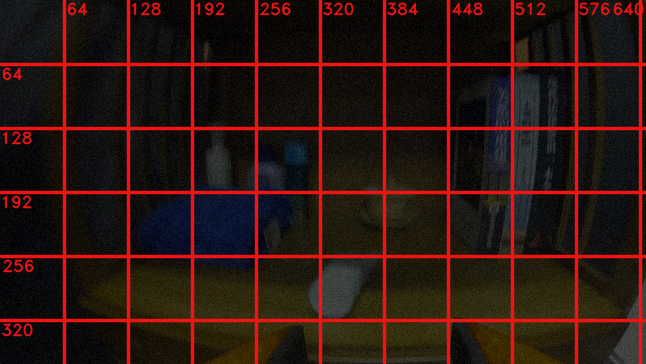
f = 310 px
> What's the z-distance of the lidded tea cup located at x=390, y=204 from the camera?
48.2 centimeters
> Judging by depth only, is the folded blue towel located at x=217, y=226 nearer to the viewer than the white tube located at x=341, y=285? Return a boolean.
false
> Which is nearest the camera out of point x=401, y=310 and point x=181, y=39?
point x=401, y=310
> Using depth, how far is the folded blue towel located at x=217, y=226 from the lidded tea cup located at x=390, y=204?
26.3 centimeters
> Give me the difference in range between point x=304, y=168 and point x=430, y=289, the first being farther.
24.7 centimeters
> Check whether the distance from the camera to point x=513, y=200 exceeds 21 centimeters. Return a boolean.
true
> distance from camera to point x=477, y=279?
29.4 centimeters
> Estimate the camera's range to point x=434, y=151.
55.5 centimeters
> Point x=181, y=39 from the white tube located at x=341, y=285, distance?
53.1 centimeters
